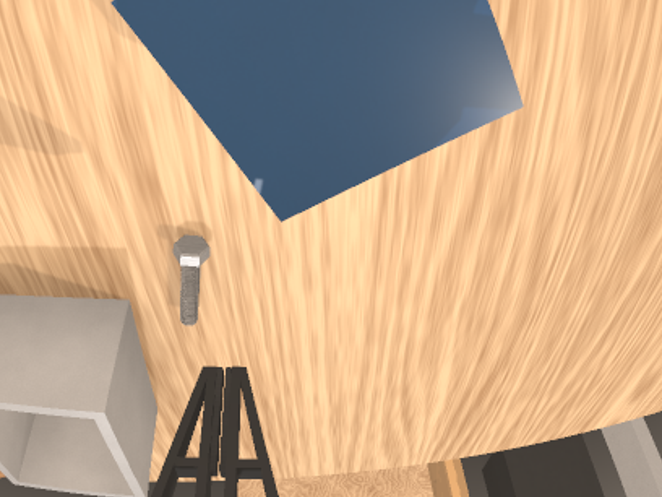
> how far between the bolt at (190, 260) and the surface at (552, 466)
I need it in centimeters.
250
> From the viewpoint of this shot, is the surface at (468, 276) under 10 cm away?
No.
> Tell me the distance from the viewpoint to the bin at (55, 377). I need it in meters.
0.17
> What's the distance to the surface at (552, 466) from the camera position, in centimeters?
211
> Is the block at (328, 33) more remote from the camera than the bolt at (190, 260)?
No.
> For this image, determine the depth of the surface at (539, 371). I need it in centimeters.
28
